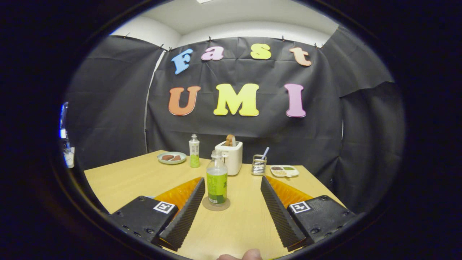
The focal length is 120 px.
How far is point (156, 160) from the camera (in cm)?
64.0
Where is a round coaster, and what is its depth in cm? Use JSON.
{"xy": [216, 204], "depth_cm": 30.0}
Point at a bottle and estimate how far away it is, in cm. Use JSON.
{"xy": [217, 178], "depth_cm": 28.9}
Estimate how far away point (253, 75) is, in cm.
82.6
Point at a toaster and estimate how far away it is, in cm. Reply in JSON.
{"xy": [231, 156], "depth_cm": 55.2}
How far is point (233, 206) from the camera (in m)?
0.313
